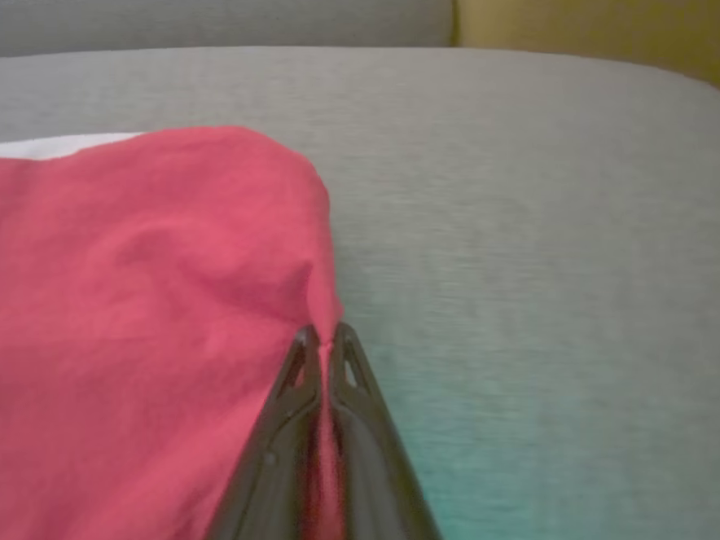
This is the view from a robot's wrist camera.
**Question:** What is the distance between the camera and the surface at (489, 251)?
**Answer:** That's 16.4 centimeters.

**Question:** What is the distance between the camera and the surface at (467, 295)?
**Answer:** That's 15.2 centimeters.

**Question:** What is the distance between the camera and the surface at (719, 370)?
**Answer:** That's 14.7 centimeters.

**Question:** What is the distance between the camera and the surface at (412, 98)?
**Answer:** That's 22.2 centimeters.

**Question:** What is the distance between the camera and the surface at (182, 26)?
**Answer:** That's 37.9 centimeters.

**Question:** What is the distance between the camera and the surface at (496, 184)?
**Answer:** That's 18.6 centimeters.

